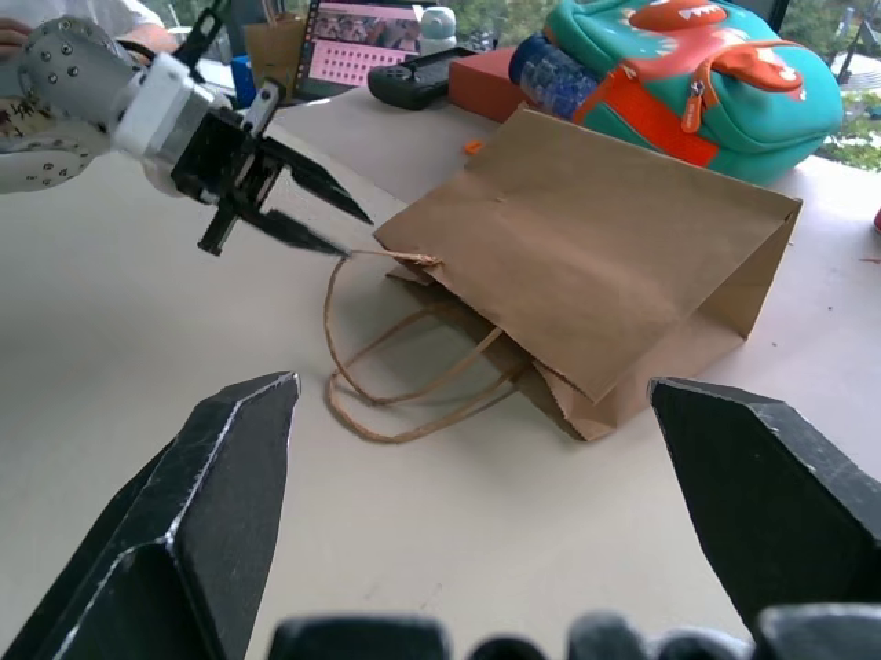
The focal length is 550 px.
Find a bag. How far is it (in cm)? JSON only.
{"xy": [705, 88], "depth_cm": 42.3}
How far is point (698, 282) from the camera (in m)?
0.29
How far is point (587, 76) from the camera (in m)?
0.48
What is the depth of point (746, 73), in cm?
41.4
